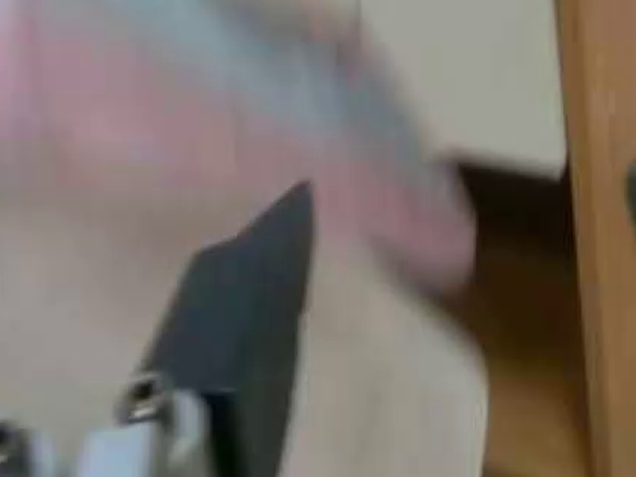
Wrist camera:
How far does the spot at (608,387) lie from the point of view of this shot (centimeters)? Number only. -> 45
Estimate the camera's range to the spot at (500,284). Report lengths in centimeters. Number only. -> 66
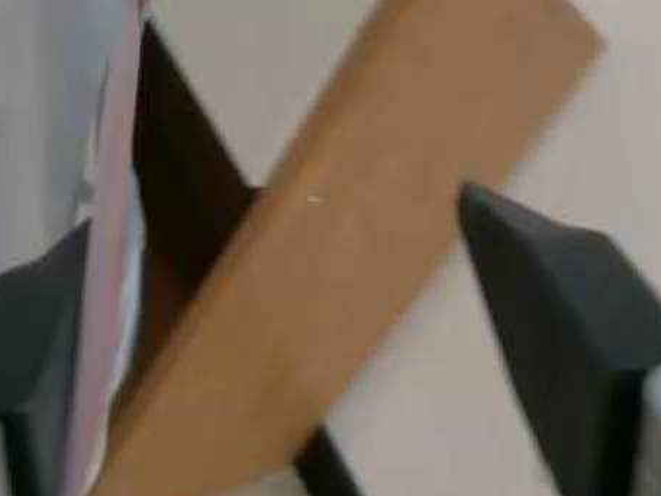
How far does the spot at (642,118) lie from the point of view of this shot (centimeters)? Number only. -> 64
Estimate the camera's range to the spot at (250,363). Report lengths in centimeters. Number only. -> 55
